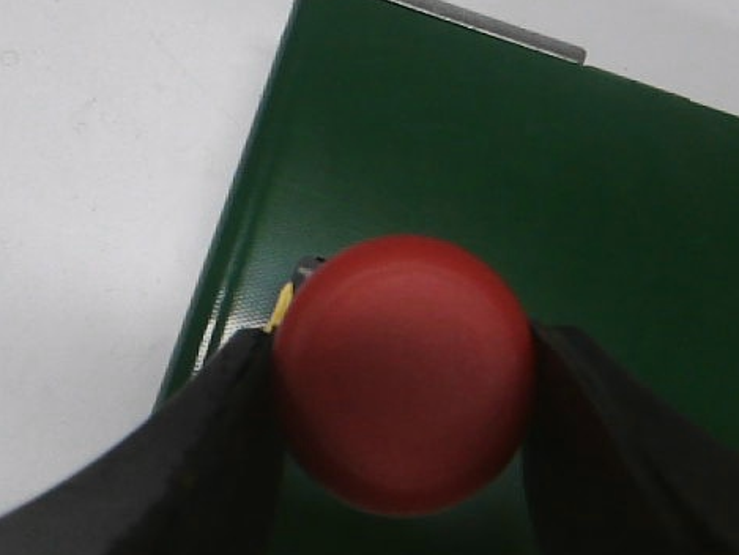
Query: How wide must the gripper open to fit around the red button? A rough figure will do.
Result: 4 centimeters
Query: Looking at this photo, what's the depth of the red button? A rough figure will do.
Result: 11 centimeters
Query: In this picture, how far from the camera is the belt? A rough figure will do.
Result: 20 centimeters
